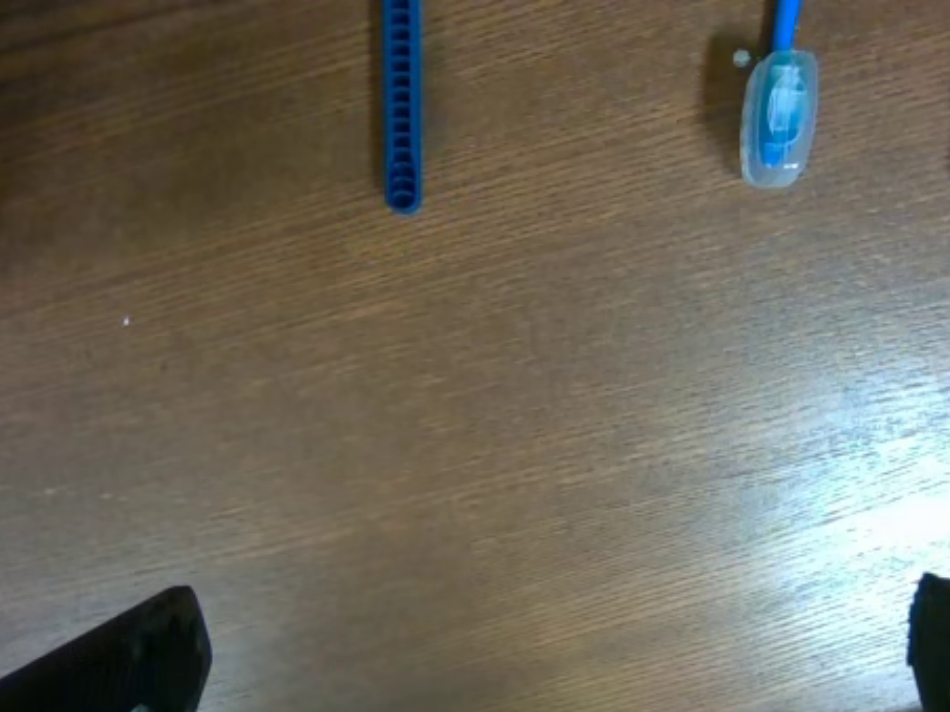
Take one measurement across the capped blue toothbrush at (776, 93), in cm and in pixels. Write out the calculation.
Physical size ≈ 2.1 cm
Endpoints: (745, 91), (819, 98)
Size in the image = √((819 - 745)² + (98 - 91)²) = 74 px
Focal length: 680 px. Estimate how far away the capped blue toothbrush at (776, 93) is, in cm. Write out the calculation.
Distance from the camera = focal length · physical size / size in the image = 680 · 2.1 / 74 = 19.3 cm
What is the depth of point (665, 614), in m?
0.258
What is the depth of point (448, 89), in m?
0.218
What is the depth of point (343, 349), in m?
0.236
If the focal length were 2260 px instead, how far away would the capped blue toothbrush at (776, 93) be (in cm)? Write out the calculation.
Distance from the camera = focal length · physical size / size in the image = 2260 · 2.1 / 74 = 64.1 cm
